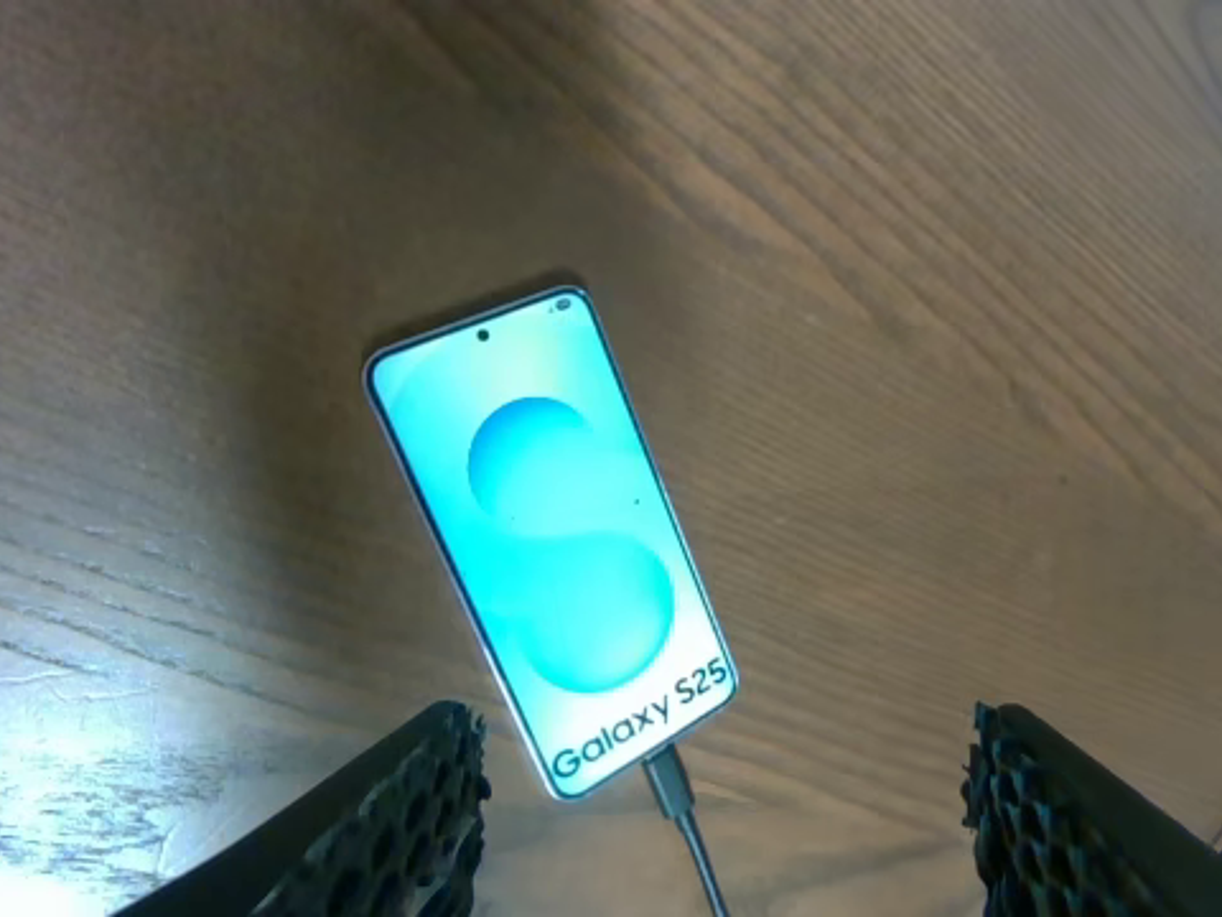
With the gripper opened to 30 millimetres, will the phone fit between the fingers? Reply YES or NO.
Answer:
NO.
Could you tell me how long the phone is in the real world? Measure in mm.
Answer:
144 millimetres.
